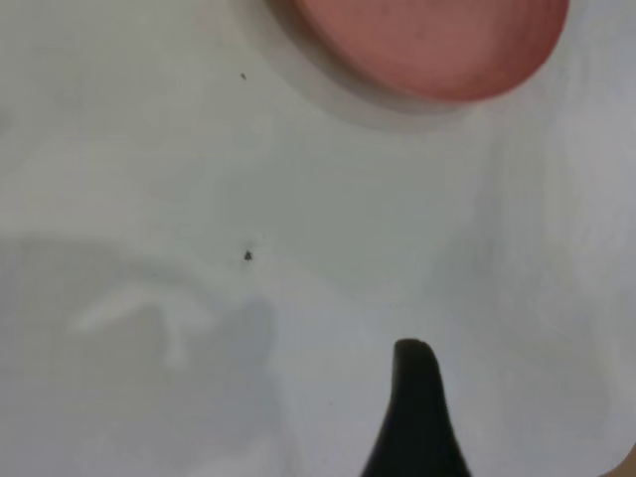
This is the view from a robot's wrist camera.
<question>i need the depth for point column 425, row 178
[cm] Reply in plain English.</question>
<answer>Its depth is about 33.5 centimeters.</answer>
<question>Camera-to-point column 606, row 199 range? [cm] Reply in plain English.</question>
<answer>41.1 centimeters, roughly.</answer>
<question>Is point column 323, row 454 in front of point column 35, row 454, as seen from the camera?</question>
<answer>no</answer>
<question>Can you tell if point column 491, row 305 is closer to the camera than point column 234, row 167?</question>
<answer>no</answer>
<question>Where along the depth axis is point column 384, row 79, counting from the camera? [cm] Reply in plain English.</question>
<answer>It's about 31.0 centimeters away.</answer>
